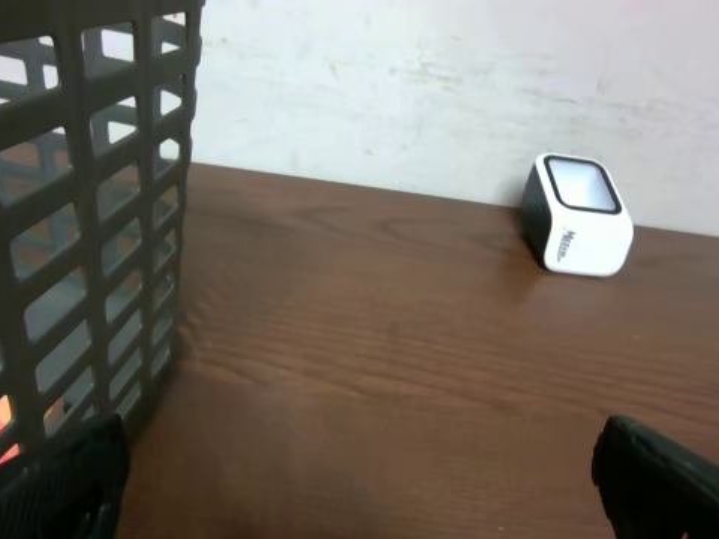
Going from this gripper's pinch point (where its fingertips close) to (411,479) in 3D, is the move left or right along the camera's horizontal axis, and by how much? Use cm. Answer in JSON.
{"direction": "right", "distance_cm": 3.1}

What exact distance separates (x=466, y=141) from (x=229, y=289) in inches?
13.51

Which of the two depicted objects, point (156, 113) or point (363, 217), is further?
point (363, 217)

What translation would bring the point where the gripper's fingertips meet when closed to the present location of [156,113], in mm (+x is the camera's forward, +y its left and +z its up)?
(98, 80, 96)

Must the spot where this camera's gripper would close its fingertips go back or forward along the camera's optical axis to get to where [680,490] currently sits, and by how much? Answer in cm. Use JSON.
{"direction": "back", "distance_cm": 2.4}

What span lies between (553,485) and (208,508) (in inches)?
7.69

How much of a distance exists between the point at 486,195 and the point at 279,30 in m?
0.312

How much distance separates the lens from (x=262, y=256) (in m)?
0.446

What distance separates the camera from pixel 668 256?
0.566 metres

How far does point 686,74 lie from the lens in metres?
0.539

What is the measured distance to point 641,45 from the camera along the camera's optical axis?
0.525 m

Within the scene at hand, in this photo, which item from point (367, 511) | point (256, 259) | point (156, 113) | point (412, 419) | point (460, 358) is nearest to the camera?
point (156, 113)

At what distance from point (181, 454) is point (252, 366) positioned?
0.077 m

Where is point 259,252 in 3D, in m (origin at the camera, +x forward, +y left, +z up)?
(0.453, 0.093, 0.016)

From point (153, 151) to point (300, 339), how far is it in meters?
0.197

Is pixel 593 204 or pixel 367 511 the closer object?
pixel 367 511

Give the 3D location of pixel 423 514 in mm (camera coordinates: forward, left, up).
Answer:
(260, -34, -132)

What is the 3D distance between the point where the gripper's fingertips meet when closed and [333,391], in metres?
0.235

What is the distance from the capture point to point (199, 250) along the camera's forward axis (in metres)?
0.442

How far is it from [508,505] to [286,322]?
19.6 cm

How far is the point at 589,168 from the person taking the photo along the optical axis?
20.77 inches

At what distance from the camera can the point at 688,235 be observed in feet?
2.059

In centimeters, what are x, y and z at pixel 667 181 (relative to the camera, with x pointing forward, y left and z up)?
(60.6, -38.6, 11.0)

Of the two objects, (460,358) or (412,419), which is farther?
(460,358)

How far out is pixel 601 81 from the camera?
545mm

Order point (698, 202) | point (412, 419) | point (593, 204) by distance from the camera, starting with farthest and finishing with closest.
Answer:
point (698, 202) → point (593, 204) → point (412, 419)

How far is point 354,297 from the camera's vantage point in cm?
41.5
